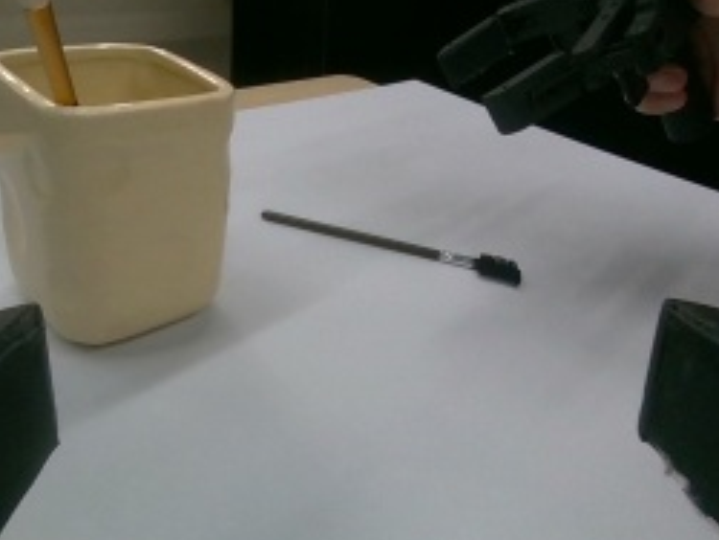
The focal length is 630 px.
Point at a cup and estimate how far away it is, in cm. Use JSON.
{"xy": [107, 199], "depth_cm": 23.1}
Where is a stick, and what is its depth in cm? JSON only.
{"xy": [41, 27], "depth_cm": 19.3}
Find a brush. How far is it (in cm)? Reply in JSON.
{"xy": [378, 242], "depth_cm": 38.3}
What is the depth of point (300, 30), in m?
1.492
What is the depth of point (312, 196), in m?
0.428
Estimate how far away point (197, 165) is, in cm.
25.0
